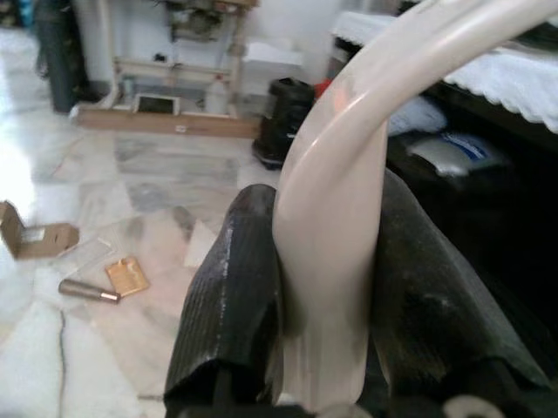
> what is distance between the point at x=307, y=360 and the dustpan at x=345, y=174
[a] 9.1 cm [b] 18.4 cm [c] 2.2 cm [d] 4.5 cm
d
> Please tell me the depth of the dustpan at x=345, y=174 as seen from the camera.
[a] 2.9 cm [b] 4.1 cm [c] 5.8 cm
c
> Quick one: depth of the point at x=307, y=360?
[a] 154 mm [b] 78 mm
b
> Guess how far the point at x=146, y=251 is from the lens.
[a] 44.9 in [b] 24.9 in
a
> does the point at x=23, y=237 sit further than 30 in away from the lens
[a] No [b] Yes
b
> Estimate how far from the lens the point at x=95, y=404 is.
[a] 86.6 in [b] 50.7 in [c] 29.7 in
c
